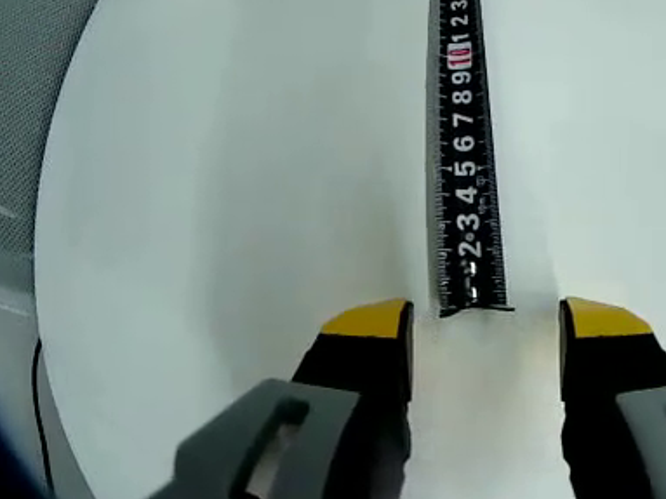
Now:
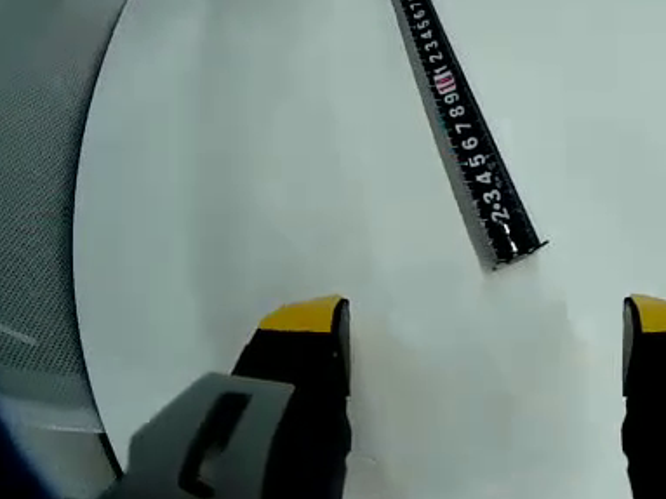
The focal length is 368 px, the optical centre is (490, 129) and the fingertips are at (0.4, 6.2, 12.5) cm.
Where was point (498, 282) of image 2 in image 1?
[444, 325]
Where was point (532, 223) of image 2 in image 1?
[506, 270]
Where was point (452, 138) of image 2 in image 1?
[444, 131]
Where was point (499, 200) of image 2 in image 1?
[476, 230]
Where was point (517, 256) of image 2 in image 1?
[472, 307]
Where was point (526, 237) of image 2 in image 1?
[492, 287]
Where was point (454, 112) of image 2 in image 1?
[458, 96]
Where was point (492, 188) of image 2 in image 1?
[472, 212]
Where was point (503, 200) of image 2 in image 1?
[480, 231]
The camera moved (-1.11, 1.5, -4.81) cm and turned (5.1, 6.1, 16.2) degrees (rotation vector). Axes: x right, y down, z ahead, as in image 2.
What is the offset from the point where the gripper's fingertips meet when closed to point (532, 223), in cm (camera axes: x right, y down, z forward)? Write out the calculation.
In image 1: (506, 270)
Lens distortion: small
Without the rotation = (506, 270) rotated by (-5.1, -6.1, -16.2) degrees = (512, 303)
Parallax in y = 303 - 223 = 80 px
Pixels from centre = 303 - 129 = 174 px
Depth = (focal length · move down - pixels from centre · move ahead) / parallax = (368 · 1.5 - 174 · (-4.81)) / 80 = (552 - (-836.94)) / 80 = 1388.94 / 80 = 17.4 cm
Right of the camera ≈ 2.1 cm
Down from the camera ≈ 4.6 cm
From the fingertips = (right, down, depth) - fingertips = (2.1, 4.6, 17.4) - (0.4, 6.2, 12.5) = (1.7, -1.6, 4.9) cm
Is that point where the fingertips would close? no
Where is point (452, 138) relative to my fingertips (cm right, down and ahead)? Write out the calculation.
In image 1: (444, 131)
Lens distortion: small
Without the rotation = (444, 131) rotated by (-5.1, -6.1, -16.2) degrees = (411, 183)
Parallax in y = 183 - 138 = 45 px
Pixels from centre = 183 - 129 = 54 px
Depth = (focal length · move down - pixels from centre · move ahead) / parallax = (368 · 1.5 - 54 · (-4.81)) / 45 = (552 - (-259.74)) / 45 = 811.74 / 45 = 18.0 cm
Right of the camera = (x - centre x) · depth / focal length = (452 - 490) · 18.0 / 368 = -1.9 cm
Down from the camera = (y - centre y) · depth / focal length = (138 - 129) · 18.0 / 368 = 0.4 cm
From the fingertips = (right, down, depth) - fingertips = (-1.9, 0.4, 18.0) - (0.4, 6.2, 12.5) = (-2.3, -5.8, 5.5) cm
Is that point where the fingertips would close? no
